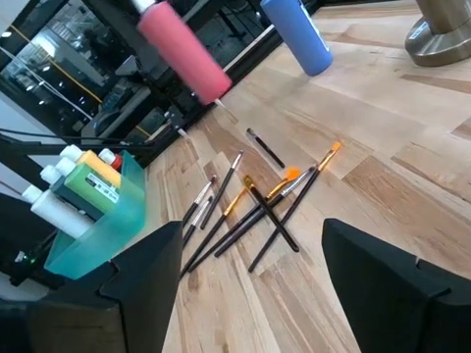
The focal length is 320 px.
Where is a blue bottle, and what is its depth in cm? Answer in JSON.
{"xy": [296, 35], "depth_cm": 46.8}
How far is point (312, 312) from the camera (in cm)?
24.7
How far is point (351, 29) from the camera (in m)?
0.530
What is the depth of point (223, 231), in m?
0.391
